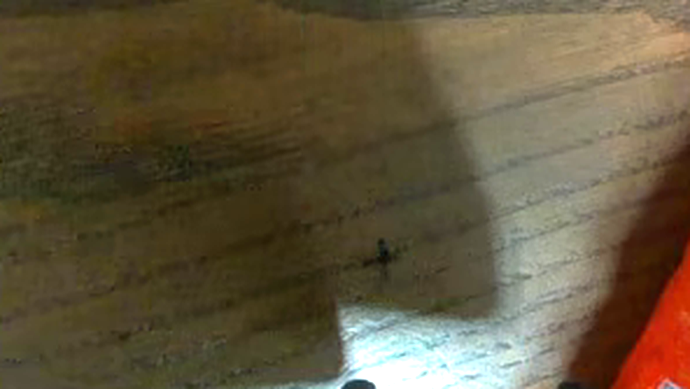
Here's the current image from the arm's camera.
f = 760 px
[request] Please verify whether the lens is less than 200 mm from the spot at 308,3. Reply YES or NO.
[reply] YES
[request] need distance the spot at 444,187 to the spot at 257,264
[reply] 26 mm
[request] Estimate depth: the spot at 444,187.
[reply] 101 mm
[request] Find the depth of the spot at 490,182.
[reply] 102 mm
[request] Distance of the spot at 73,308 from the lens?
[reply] 97 mm
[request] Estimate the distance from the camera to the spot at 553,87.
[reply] 100 mm
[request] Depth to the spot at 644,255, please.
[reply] 110 mm
